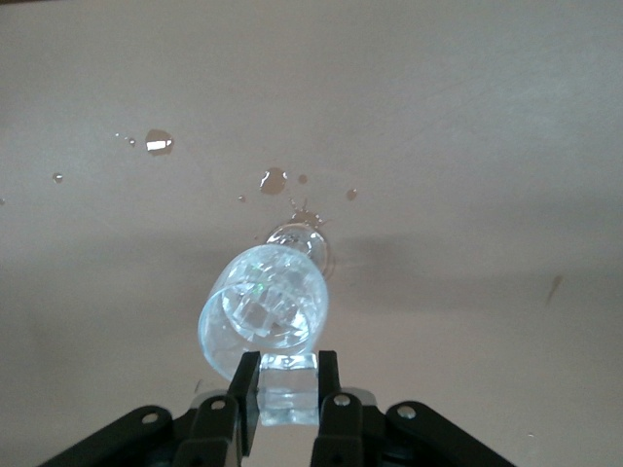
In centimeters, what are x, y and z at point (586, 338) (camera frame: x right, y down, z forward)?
(28.6, 10.8, 39.1)

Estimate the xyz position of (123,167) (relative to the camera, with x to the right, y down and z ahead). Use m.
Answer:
(-0.205, -0.072, 0.402)

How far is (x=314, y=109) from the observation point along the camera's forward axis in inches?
14.76

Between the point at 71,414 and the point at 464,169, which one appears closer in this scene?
the point at 464,169

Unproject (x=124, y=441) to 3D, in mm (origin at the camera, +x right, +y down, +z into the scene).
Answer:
(-50, 54, 98)

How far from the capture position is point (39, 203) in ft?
1.371

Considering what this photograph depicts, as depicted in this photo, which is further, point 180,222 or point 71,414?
point 71,414

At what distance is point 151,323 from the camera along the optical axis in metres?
0.431

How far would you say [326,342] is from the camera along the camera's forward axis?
0.417 metres

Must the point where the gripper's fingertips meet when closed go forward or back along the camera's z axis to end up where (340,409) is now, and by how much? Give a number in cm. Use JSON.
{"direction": "back", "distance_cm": 5.1}

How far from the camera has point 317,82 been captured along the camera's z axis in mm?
370

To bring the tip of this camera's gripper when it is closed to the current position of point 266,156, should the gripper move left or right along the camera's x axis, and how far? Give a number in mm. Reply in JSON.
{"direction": "left", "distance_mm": 38}

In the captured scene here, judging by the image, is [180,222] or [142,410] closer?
[142,410]

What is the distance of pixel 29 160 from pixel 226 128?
8.87 inches

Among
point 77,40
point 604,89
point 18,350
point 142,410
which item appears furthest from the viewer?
point 18,350

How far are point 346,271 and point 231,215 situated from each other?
136mm

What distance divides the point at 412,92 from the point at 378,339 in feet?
0.845

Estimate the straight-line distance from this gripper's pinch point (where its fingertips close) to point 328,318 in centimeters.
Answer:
25.1

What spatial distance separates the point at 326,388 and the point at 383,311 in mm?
289

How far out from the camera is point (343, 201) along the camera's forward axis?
38.9 centimetres

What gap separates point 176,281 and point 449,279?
296 millimetres

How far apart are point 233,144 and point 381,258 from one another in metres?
0.194

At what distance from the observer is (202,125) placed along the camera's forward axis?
1.270 feet

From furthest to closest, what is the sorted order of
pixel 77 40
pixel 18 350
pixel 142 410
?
pixel 18 350 > pixel 77 40 > pixel 142 410

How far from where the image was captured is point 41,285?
0.435 m

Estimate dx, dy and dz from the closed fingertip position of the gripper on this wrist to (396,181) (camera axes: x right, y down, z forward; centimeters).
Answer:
(9.5, -11.4, 21.7)

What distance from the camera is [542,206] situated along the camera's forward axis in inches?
14.66
